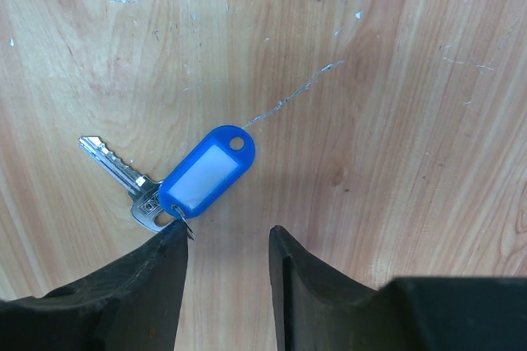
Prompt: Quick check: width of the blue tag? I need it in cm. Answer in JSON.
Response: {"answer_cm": 2.2}

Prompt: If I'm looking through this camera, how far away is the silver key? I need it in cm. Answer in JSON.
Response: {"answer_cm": 14.6}

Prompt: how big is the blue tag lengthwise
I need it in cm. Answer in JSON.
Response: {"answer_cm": 4.8}

